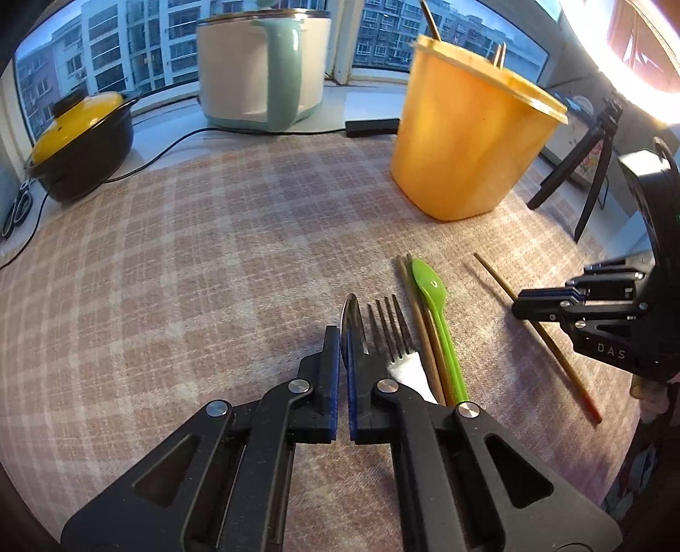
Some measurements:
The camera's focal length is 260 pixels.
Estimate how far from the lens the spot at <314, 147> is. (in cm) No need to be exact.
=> ~26 cm
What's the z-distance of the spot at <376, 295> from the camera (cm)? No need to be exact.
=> ~17 cm
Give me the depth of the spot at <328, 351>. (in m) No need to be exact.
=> ~0.10 m
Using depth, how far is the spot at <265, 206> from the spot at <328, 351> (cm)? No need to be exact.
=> ~14 cm
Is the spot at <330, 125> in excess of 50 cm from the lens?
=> no
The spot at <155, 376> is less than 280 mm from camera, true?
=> yes
